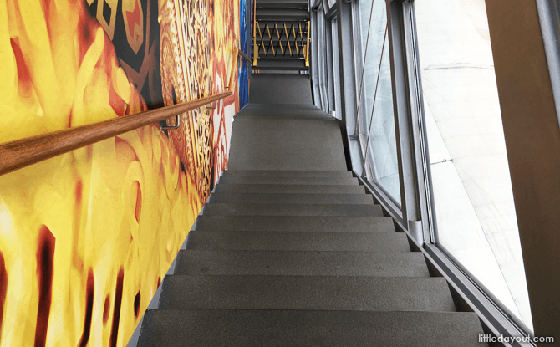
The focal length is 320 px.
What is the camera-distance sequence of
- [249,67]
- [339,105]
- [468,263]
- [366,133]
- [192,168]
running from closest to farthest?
[468,263] → [192,168] → [366,133] → [339,105] → [249,67]

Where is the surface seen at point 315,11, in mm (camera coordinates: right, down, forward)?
(822, -3751, 7332)

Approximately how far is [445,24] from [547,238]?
1526 millimetres

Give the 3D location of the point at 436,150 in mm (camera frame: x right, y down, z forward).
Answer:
(1134, -163, 2293)

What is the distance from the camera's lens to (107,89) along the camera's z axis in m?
1.03

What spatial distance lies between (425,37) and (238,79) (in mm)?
3554

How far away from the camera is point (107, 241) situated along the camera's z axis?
1.04 metres

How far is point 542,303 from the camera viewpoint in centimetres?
111

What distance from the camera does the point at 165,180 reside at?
161cm

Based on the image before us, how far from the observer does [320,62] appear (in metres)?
7.25

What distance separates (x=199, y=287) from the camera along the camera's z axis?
164cm

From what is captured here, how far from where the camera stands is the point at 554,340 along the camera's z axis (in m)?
1.08

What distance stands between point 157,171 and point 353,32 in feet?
13.3

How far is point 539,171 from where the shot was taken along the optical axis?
107 cm

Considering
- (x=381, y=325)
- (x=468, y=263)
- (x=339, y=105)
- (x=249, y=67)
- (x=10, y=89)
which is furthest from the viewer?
(x=249, y=67)

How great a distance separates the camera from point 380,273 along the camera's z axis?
1.94 meters

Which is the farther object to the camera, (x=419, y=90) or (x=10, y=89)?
(x=419, y=90)

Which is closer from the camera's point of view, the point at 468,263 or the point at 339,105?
the point at 468,263

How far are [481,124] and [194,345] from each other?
1.73m

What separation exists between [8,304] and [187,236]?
150cm

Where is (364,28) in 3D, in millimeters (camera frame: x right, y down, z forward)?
(1109, -1908, 4184)

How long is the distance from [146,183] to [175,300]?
640 millimetres

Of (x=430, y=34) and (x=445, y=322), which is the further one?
(x=430, y=34)
